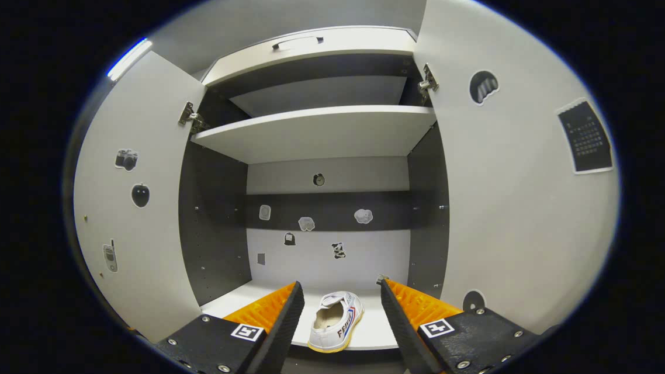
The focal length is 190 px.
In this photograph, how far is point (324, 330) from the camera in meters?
0.202

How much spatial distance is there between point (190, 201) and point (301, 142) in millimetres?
297

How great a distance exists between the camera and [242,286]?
1.482 ft

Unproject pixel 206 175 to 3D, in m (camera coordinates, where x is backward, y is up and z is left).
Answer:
(-0.381, 0.037, 0.309)

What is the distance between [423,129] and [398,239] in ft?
1.063

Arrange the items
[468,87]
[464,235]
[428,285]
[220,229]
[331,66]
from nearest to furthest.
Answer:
[468,87]
[464,235]
[428,285]
[331,66]
[220,229]

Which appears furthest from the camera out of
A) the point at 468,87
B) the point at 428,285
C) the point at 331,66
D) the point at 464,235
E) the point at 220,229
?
the point at 220,229

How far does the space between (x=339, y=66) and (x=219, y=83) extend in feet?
0.988

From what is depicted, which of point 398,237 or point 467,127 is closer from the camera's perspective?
point 467,127

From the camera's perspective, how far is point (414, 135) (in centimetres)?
35.2

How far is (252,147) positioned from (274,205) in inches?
8.10

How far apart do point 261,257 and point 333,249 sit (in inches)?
9.20

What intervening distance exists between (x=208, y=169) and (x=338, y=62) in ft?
1.368

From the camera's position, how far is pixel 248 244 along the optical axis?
1.719 feet

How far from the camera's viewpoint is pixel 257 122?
302 mm

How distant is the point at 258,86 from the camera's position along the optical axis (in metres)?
0.392

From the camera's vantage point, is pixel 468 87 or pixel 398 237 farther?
pixel 398 237

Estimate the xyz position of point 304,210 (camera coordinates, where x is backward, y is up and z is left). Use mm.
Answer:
(-513, -75, 80)

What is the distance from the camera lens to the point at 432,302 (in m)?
0.082

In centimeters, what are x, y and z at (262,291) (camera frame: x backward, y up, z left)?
(-44.3, -34.7, 21.2)

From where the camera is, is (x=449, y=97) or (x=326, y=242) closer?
(x=449, y=97)

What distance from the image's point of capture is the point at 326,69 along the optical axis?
13.93 inches

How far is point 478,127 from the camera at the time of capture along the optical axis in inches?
5.12
